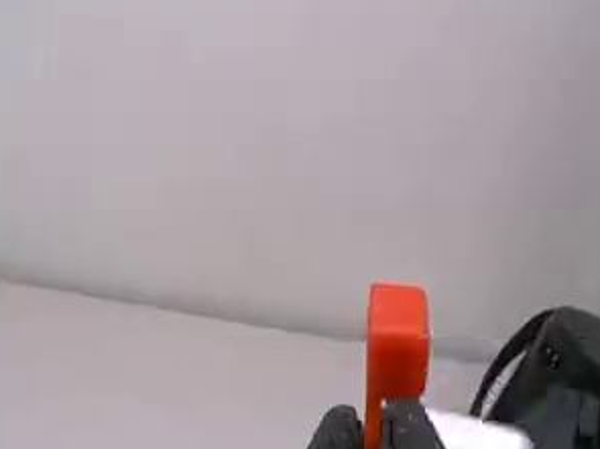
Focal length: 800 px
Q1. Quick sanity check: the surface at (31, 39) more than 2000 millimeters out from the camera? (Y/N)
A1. N

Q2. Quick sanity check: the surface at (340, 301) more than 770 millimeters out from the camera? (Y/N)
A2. Y

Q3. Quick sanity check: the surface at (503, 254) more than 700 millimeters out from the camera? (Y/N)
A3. Y

